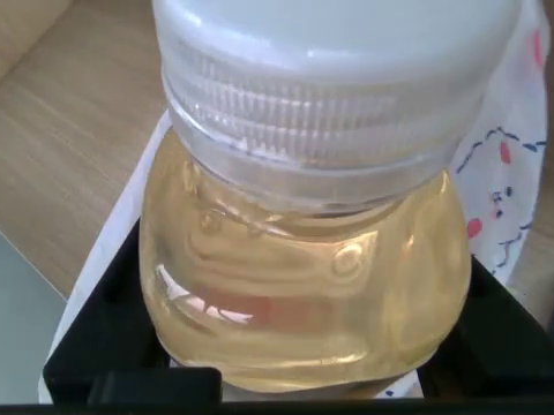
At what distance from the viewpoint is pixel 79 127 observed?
405mm

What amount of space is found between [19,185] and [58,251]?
11.5 cm

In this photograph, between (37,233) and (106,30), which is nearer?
(37,233)

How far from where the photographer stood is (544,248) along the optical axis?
0.823 ft

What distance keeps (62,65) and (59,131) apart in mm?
116

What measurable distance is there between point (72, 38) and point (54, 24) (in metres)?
0.03

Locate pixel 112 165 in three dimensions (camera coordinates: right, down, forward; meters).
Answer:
(-0.166, -0.042, 0.367)

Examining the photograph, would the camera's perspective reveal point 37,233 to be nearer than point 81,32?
Yes

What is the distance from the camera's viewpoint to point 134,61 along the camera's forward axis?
0.44m

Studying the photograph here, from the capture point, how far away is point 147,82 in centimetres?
41.3

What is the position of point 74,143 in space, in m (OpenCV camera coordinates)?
(-0.223, -0.070, 0.395)

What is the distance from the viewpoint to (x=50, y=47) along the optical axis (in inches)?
17.44

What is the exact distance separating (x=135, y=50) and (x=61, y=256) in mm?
265

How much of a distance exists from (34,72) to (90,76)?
0.07 metres

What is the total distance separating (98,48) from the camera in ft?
1.52

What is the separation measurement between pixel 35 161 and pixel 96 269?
0.28m

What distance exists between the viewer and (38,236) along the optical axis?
0.35m

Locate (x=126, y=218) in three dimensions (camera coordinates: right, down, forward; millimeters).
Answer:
(-82, 6, 198)

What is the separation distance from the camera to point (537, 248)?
251mm

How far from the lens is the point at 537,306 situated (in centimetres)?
23.7
